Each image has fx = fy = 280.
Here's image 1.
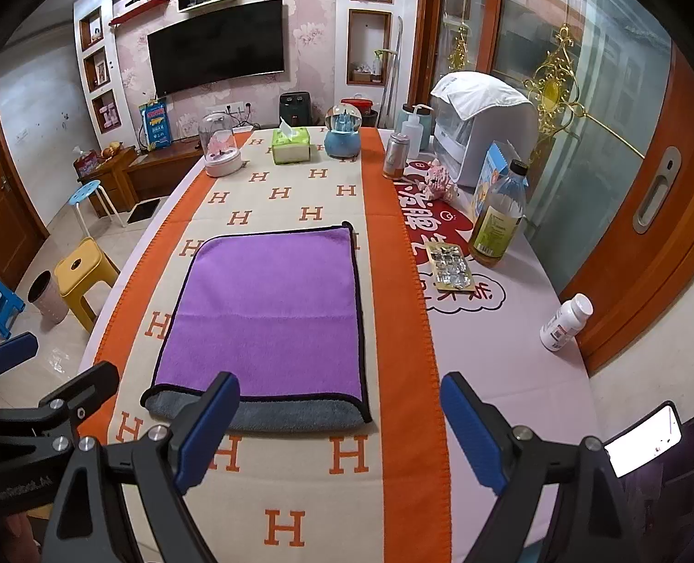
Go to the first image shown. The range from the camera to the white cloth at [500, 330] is 0.39 m.
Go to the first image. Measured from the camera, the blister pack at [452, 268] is 0.46 m away.
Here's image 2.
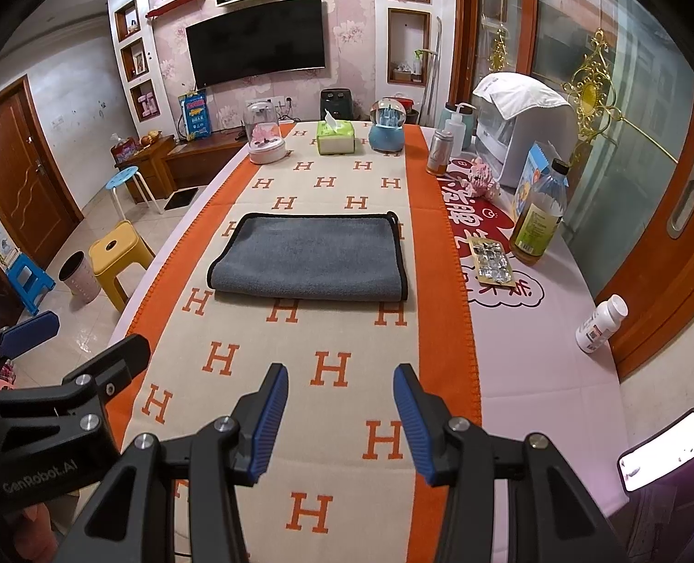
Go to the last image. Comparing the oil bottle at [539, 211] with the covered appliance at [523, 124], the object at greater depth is the covered appliance.
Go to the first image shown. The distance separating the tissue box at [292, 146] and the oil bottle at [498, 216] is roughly 0.53 m.
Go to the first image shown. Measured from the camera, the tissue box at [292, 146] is 0.66 m away.
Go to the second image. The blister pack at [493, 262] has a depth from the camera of 0.44 m.
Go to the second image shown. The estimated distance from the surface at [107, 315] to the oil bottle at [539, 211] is 2.05 m.
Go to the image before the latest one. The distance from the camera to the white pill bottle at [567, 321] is 0.32 m.
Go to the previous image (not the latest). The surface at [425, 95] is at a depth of 1.30 m.
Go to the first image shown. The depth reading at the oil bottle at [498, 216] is 0.41 m.
